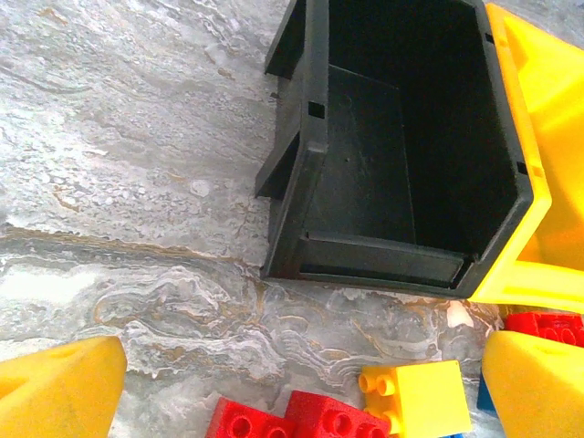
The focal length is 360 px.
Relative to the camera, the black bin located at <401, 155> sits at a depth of 10 inches.
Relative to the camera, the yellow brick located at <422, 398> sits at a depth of 7 inches.
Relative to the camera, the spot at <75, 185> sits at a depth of 7 inches.
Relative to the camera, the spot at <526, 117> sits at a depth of 8 inches.
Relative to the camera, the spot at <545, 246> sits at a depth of 11 inches.
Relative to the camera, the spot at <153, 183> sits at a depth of 7 inches.
